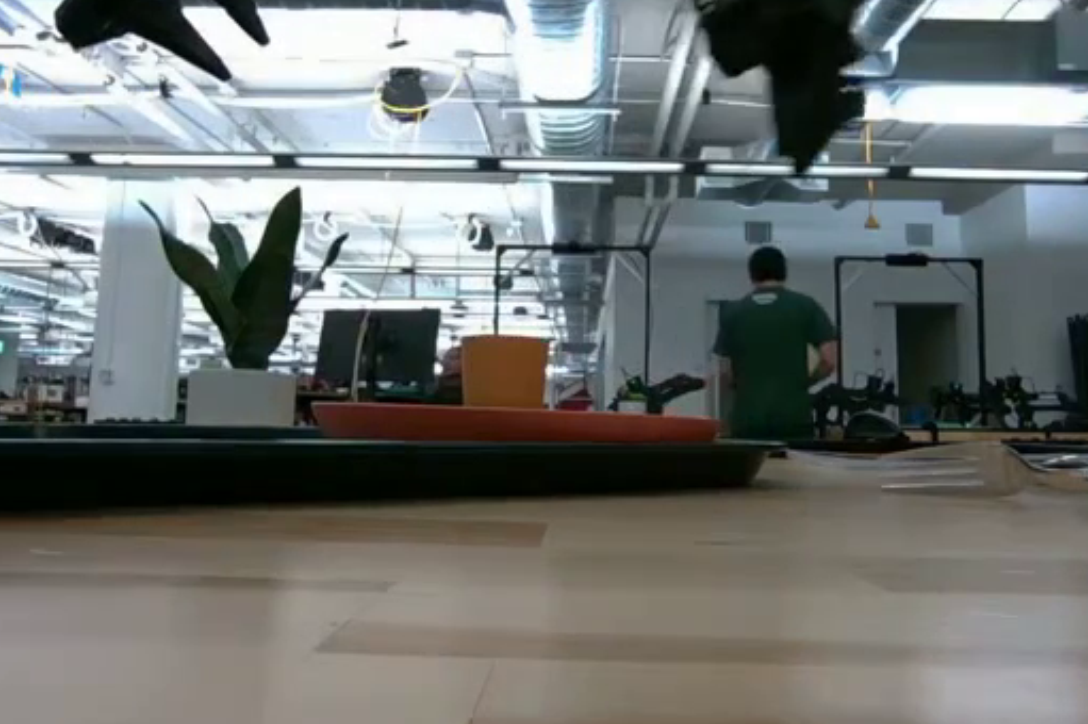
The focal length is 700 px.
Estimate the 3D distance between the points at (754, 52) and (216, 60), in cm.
40.3
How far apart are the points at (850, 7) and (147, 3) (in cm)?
50.7
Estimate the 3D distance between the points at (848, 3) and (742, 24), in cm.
8.5
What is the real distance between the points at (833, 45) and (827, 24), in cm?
2.0
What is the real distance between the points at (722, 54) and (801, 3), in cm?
8.8
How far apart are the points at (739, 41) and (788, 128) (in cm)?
9.8
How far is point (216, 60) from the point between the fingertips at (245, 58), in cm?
2.4
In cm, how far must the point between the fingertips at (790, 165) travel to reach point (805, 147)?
3.1
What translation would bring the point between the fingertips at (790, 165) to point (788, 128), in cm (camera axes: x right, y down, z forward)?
-0.9, -1.8, -2.6
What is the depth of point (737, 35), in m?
0.519
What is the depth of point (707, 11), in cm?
51.2
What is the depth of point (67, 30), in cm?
50.4
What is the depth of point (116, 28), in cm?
50.0
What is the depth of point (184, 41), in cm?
51.6
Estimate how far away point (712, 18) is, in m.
0.510
